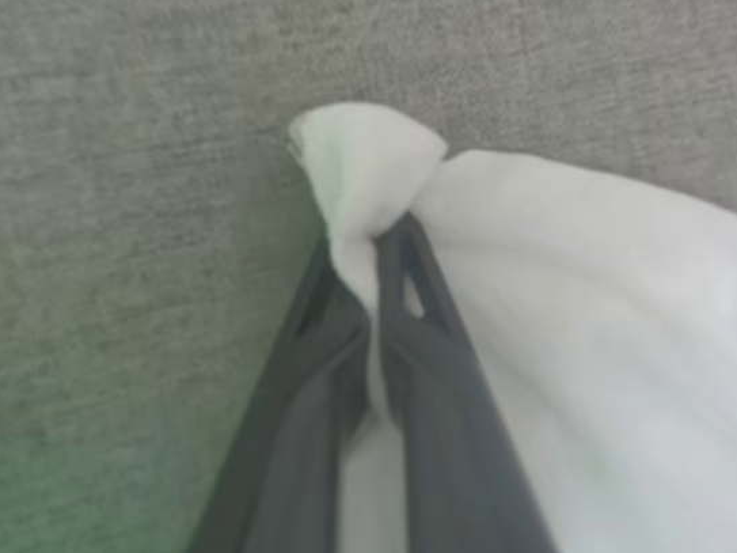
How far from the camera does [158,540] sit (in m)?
0.103

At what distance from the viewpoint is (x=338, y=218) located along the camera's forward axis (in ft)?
0.300

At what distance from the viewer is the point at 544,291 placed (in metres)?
0.105

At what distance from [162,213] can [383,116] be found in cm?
3.5

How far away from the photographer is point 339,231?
3.58 inches

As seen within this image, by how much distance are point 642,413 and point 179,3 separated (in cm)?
9.6

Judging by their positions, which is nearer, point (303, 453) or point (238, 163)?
point (303, 453)

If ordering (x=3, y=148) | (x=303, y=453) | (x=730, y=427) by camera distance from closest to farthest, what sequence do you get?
(x=303, y=453) → (x=3, y=148) → (x=730, y=427)

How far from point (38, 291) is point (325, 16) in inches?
2.22

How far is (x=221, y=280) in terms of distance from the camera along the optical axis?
0.325ft

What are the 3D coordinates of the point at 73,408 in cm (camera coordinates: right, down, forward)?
(-4.1, 1.8, 9.8)

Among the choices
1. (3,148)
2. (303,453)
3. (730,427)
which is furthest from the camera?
(730,427)

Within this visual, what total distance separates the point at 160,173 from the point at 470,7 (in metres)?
0.054

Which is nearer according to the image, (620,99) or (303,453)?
(303,453)

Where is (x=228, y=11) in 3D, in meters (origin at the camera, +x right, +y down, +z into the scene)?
(-0.021, -0.039, 0.095)

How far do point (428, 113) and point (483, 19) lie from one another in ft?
0.060

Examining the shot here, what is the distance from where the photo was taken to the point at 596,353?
0.351ft

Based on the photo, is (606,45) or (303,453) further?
(606,45)

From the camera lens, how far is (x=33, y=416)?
0.319ft

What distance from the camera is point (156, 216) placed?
0.316 ft

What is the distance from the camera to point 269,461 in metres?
0.067

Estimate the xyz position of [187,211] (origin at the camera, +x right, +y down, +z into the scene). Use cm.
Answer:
(-2.6, -1.0, 9.7)
